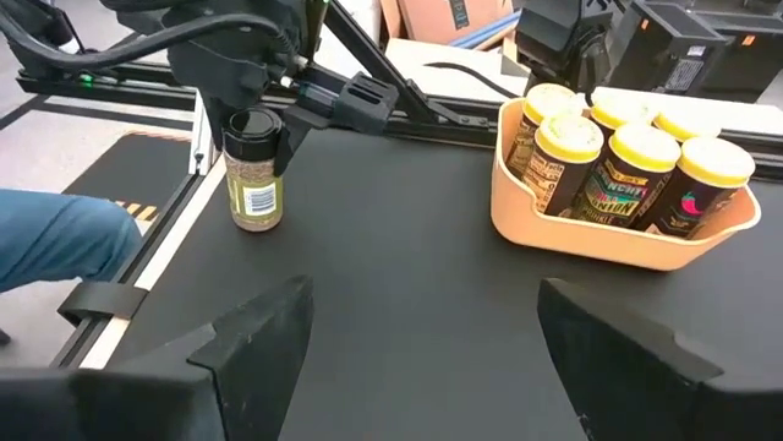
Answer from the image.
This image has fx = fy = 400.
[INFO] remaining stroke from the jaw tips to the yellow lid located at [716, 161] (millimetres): 191
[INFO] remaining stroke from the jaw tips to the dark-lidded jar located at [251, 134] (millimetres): 198
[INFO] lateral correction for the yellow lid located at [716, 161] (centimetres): right 23
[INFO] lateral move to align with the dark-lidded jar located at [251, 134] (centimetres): left 12
